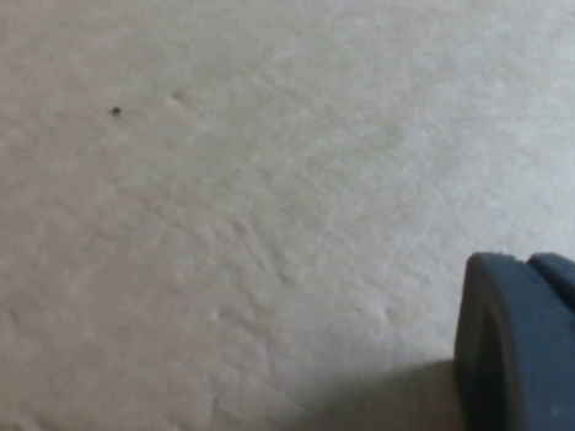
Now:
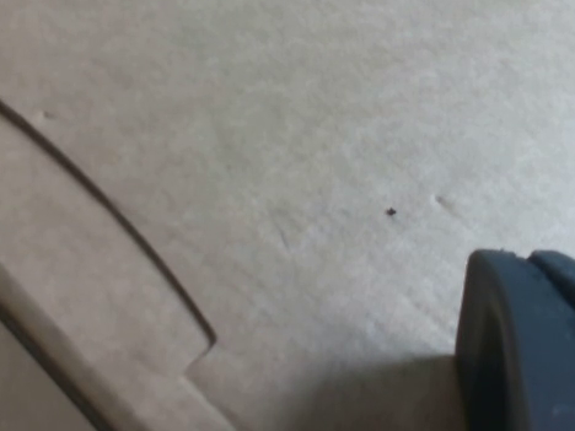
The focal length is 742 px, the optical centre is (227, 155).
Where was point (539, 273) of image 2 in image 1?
on the gripper
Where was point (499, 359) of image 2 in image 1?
on the gripper
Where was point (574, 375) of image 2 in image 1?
on the gripper
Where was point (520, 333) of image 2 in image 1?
on the gripper
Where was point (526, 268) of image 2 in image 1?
on the gripper
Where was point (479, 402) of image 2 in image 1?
on the gripper
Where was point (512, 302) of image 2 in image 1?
on the gripper
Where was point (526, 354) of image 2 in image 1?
on the gripper
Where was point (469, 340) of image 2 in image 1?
on the gripper
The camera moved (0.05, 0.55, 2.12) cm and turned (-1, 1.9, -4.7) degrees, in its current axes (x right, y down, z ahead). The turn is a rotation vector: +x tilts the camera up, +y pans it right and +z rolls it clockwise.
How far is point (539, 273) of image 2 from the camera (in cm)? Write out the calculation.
Match in image 1: it moves with the camera, so can't triangulate
Depth ≈ 10.6 cm
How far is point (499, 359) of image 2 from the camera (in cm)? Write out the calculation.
Match in image 1: it moves with the camera, so can't triangulate
Depth ≈ 9.0 cm
